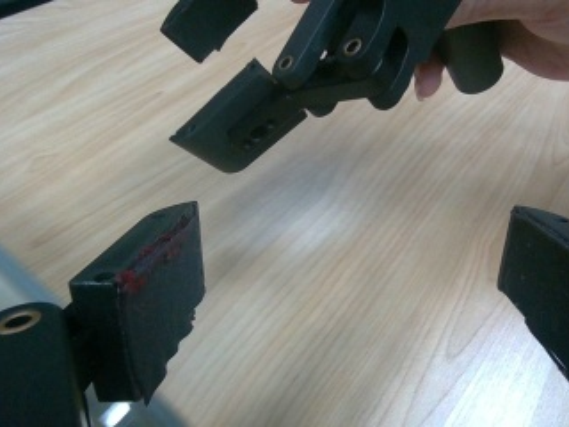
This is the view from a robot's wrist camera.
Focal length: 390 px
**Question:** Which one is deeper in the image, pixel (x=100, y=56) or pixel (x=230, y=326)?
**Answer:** pixel (x=100, y=56)

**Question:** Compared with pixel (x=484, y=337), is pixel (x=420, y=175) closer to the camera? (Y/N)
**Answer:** N

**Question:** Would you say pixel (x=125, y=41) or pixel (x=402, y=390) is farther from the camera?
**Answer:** pixel (x=125, y=41)

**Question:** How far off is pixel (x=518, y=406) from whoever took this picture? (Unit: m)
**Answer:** 0.184 m

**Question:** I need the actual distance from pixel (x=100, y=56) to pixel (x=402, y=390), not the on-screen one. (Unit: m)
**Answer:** 0.356 m

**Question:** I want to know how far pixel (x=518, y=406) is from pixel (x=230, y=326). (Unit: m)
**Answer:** 0.153 m

